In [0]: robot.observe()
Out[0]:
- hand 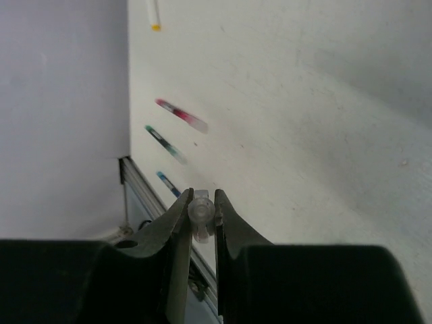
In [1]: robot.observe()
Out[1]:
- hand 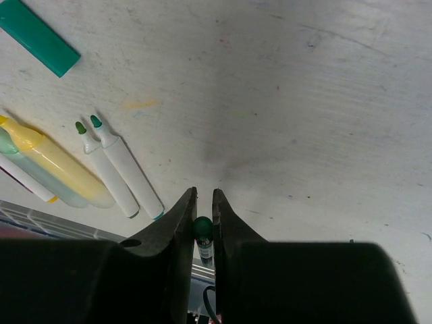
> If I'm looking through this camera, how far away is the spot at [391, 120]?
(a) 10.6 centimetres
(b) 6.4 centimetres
a
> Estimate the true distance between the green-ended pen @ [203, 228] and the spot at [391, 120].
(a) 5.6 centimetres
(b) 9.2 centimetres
b
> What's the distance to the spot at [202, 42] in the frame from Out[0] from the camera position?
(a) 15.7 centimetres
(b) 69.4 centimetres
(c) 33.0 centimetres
c
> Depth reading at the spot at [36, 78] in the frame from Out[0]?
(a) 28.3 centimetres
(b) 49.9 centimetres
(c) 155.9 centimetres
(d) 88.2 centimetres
b
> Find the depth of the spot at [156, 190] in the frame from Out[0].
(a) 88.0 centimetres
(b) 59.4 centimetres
b
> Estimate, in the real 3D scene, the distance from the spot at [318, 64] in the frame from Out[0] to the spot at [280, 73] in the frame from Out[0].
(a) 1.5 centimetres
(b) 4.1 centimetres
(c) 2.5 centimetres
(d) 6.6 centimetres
b
